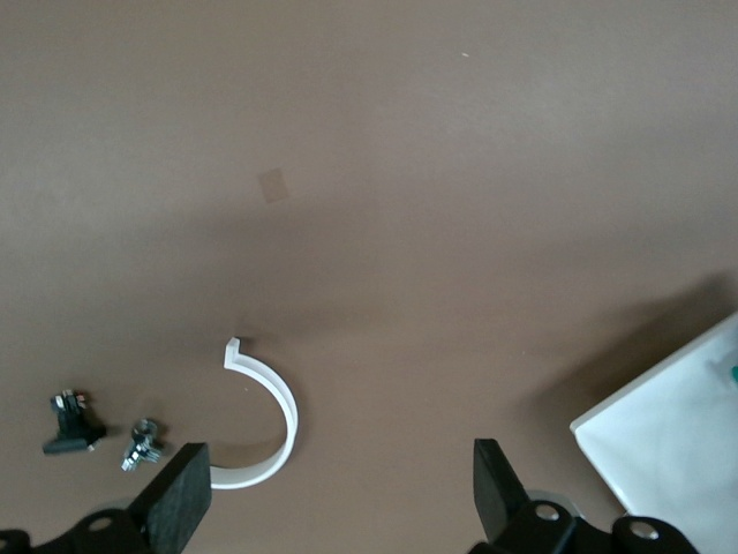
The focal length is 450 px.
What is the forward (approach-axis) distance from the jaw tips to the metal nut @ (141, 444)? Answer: Approx. 0.318 metres.
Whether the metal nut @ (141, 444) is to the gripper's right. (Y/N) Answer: N.
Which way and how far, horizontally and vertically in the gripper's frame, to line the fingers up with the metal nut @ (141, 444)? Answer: Left by 0.248 metres, down by 0.148 metres.
